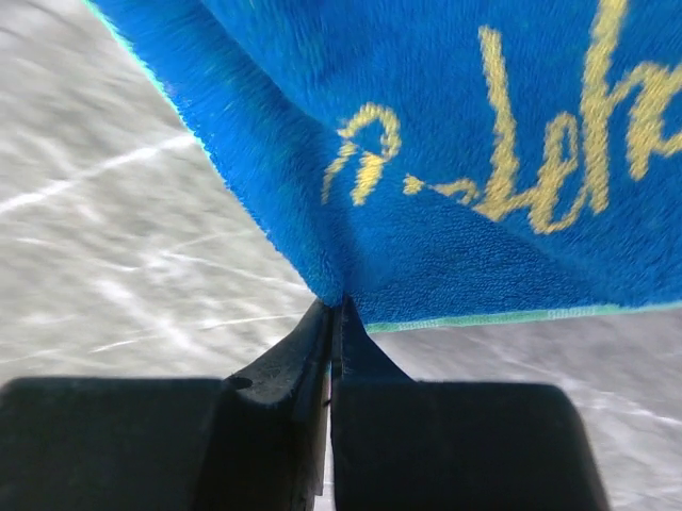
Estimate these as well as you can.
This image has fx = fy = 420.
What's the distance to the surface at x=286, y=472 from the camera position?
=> About 6.0 cm.
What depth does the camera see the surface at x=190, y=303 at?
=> About 16.8 cm.
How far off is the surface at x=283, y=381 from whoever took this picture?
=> About 7.6 cm.
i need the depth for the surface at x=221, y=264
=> About 15.1 cm.
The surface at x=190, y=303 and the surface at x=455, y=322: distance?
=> About 10.4 cm.
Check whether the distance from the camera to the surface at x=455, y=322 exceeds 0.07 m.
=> Yes.
